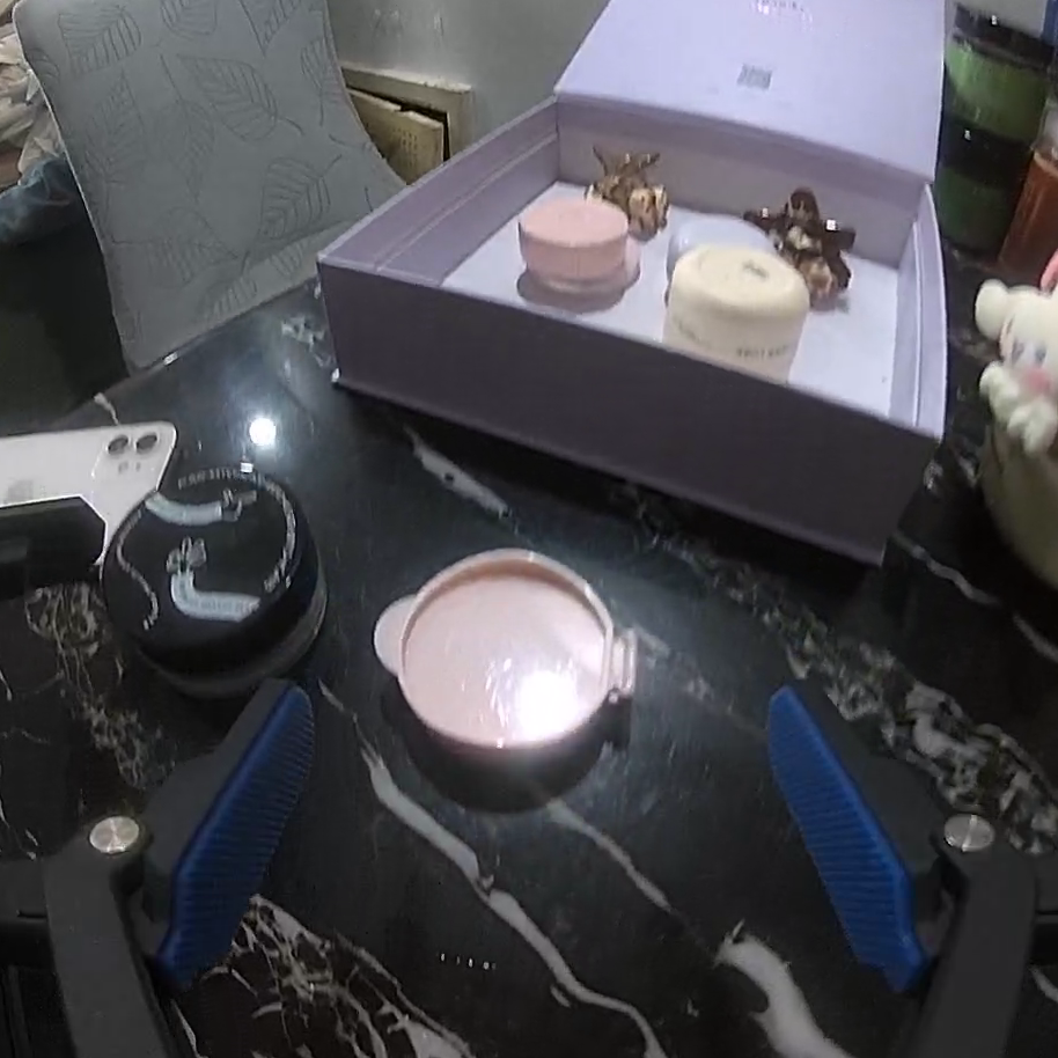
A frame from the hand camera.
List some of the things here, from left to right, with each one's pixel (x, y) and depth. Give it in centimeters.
- pink round compact: [506, 649], 18.5 cm
- pink round compact: [567, 242], 29.5 cm
- green jar: [979, 177], 34.7 cm
- green jar: [997, 71], 30.1 cm

